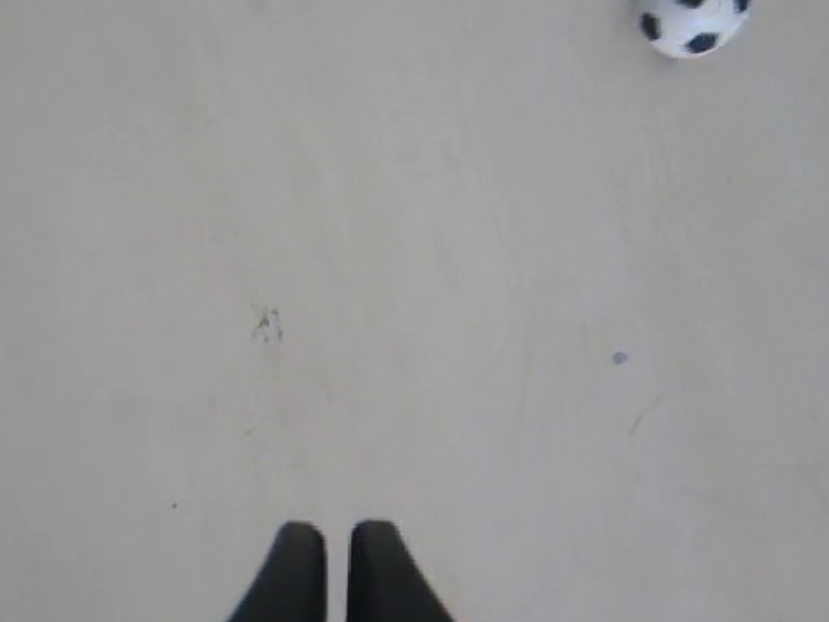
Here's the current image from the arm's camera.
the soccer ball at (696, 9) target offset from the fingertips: 12.7cm right, then 7.6cm up, then 23.4cm forward
